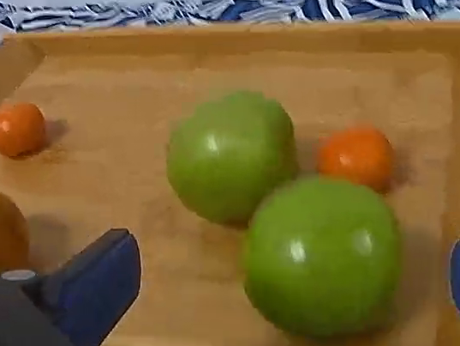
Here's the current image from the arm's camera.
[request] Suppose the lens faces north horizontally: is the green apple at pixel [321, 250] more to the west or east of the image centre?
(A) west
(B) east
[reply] B
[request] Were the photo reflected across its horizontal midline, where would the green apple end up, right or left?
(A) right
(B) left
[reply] A
